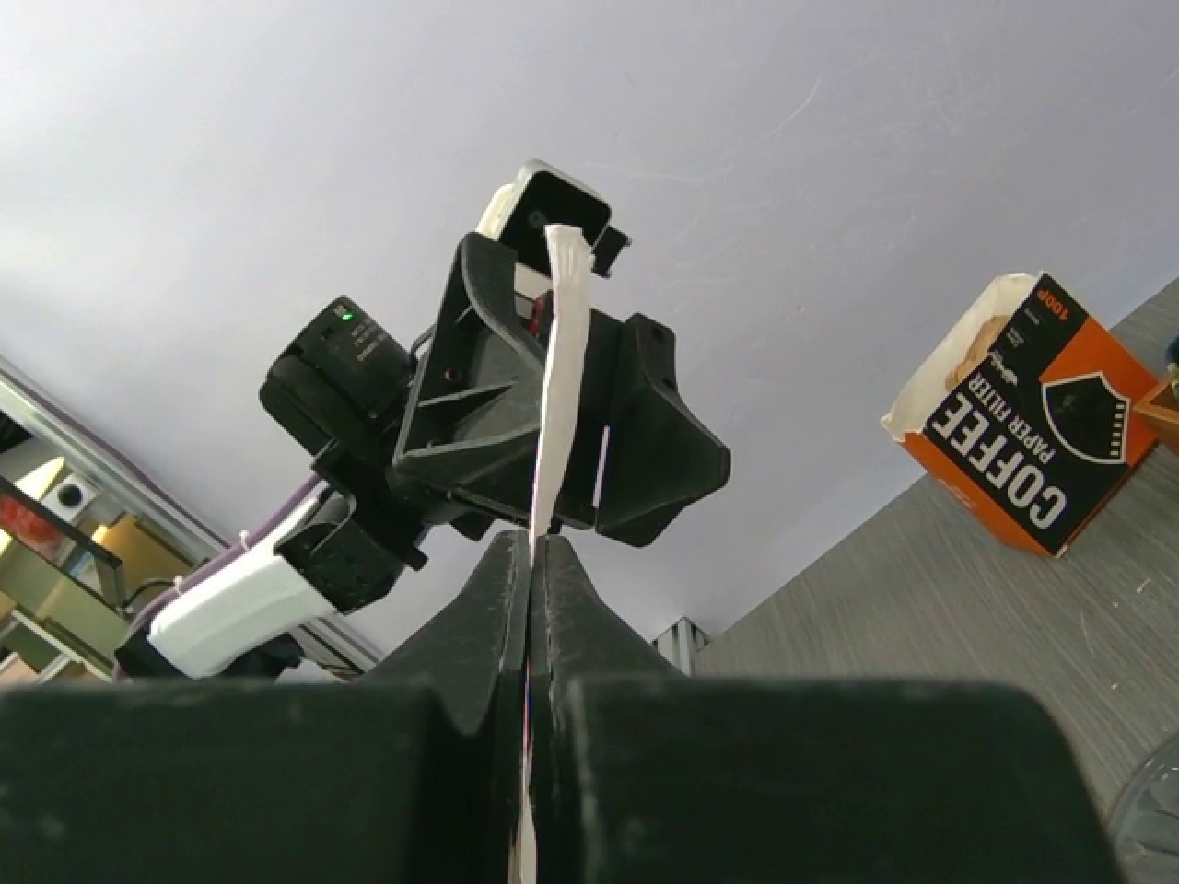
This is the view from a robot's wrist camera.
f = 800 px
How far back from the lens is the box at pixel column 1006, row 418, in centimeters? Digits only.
50.0
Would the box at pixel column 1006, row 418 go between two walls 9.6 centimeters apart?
no
